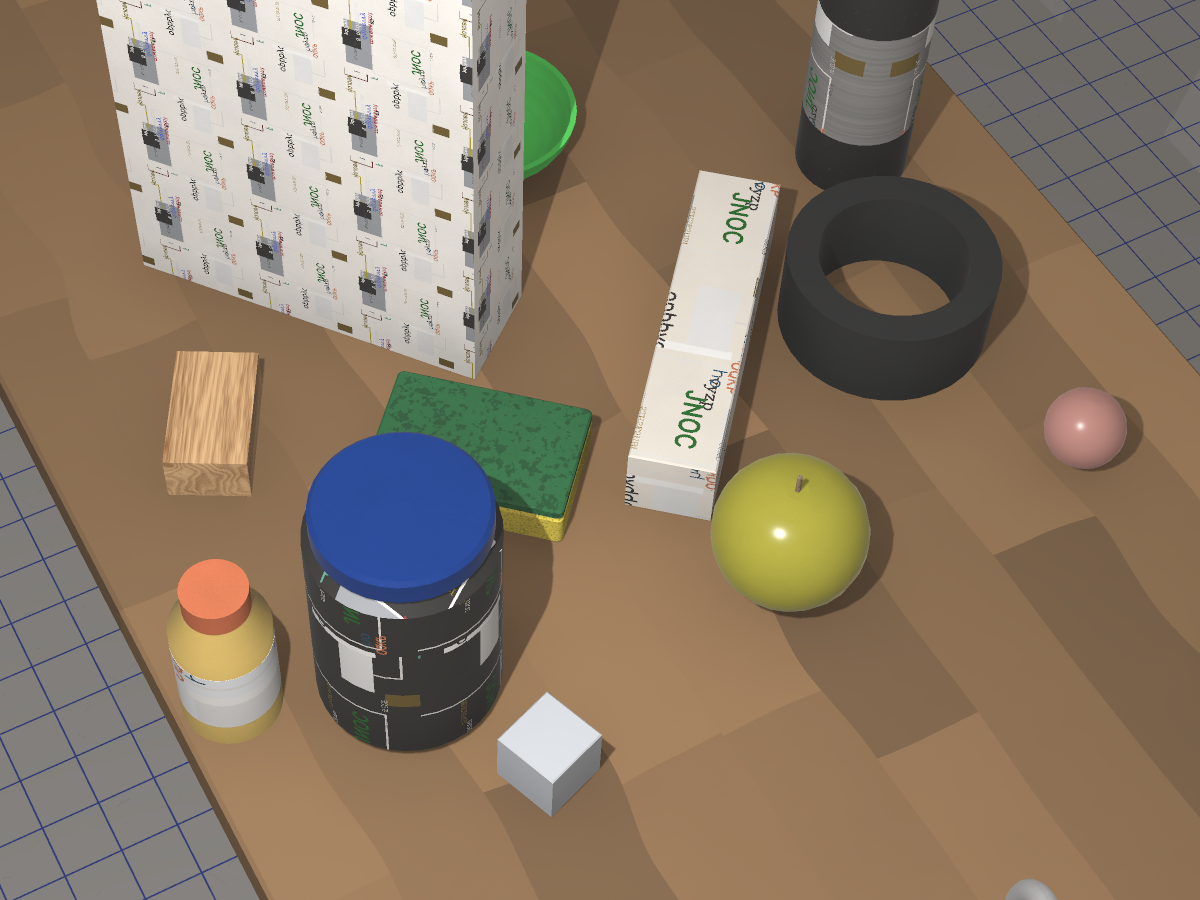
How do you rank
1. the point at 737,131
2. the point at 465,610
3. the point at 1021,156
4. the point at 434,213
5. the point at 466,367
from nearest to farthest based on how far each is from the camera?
the point at 465,610
the point at 434,213
the point at 466,367
the point at 737,131
the point at 1021,156

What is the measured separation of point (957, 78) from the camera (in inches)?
97.79

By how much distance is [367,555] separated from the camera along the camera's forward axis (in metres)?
0.974

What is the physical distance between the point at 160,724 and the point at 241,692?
3.268ft

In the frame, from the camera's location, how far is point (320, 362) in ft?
3.948

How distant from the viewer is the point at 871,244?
1245mm

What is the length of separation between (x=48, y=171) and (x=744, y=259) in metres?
0.374

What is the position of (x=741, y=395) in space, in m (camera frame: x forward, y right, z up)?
(1.201, 0.071, 0.027)

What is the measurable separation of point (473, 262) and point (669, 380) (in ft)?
0.363

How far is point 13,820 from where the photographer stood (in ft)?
6.404

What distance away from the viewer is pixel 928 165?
4.255 feet

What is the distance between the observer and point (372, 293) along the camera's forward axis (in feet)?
3.861

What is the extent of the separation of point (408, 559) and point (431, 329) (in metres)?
0.232

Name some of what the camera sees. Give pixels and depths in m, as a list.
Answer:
- box (702, 347): 1.166 m

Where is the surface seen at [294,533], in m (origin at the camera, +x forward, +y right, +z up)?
(1.143, -0.145, -0.040)

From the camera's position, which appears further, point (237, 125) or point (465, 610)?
point (237, 125)

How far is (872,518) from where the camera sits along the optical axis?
1.160 metres

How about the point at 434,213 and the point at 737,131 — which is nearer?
the point at 434,213
